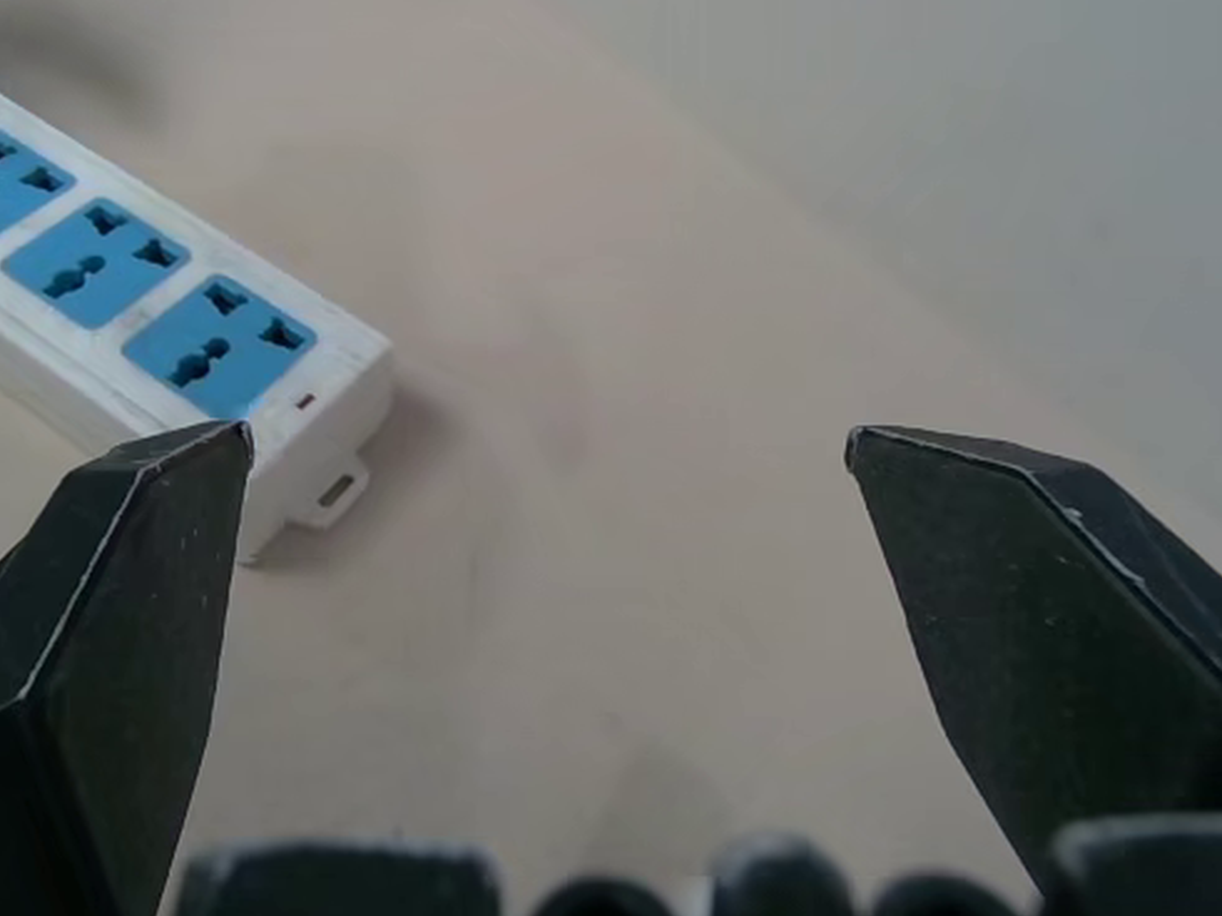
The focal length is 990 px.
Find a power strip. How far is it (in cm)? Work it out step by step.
Pixel: (115, 309)
Endpoints: (5, 389), (144, 185)
Apparent size = √((144 - 5)² + (389 - 185)²) = 247 px
Real size ≈ 6.4 cm
Depth = focal length × real size / apparent size = 990 × 6.4 / 247 = 25.7 cm
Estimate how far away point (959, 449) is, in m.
0.08
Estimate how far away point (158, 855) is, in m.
0.07
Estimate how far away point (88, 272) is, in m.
0.25
